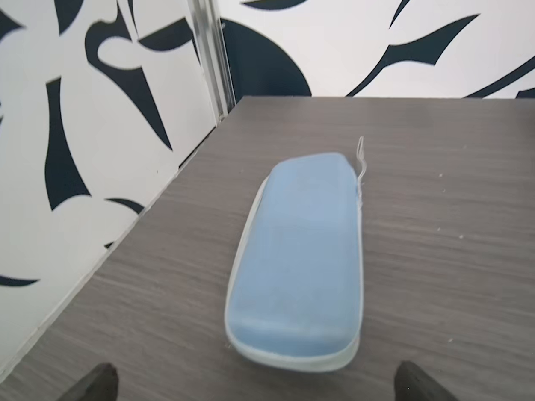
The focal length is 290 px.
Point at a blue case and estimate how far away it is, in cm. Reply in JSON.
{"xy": [298, 260], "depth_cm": 17.4}
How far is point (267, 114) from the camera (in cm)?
41.5
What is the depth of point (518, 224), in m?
0.214
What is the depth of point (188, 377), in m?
0.175
